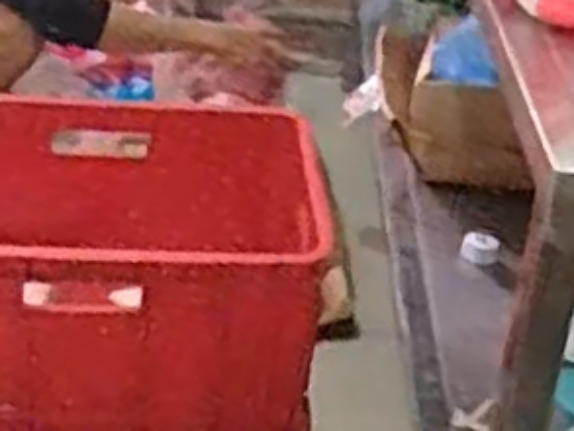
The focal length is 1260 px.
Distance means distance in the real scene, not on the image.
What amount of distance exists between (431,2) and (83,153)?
1.117 metres

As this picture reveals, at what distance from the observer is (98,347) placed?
142.3cm

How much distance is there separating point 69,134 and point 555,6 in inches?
29.33

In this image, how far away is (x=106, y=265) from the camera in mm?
1396

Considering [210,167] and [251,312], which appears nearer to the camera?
[251,312]

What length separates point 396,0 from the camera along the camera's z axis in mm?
2652

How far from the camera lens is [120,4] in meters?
2.841

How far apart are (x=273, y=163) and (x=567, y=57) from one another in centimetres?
64.9

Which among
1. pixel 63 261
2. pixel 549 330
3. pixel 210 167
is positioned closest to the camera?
pixel 549 330

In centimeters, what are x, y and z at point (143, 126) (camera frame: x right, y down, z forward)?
(-19.2, -12.0, 169.3)

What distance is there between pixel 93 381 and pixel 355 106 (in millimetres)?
955

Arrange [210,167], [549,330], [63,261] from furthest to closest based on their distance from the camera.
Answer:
1. [210,167]
2. [63,261]
3. [549,330]

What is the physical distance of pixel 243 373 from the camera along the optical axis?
4.739 ft

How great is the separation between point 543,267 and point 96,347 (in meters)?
0.658

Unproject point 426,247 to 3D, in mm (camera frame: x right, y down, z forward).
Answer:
(207, 48, 1870)

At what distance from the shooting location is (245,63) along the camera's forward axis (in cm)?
243.1

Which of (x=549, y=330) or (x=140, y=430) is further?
(x=140, y=430)

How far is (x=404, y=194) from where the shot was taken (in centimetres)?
199.2

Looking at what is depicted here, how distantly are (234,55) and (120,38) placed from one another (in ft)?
1.888

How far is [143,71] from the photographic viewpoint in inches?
113.47

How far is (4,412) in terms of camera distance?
56.51 inches

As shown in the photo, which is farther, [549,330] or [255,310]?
[255,310]

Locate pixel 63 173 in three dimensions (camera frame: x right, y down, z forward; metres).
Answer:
(-0.297, -0.056, 1.687)
